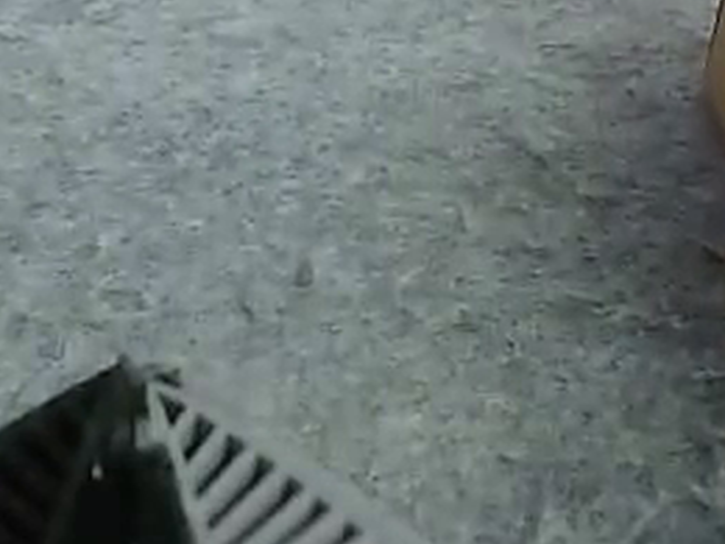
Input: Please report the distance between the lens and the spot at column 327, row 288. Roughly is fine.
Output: It's roughly 12 in from the lens.
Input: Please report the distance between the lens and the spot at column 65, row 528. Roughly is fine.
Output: It's roughly 4 in from the lens.
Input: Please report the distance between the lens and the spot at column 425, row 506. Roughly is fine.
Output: It's roughly 10 in from the lens.
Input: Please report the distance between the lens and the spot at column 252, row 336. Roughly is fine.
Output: It's roughly 11 in from the lens.
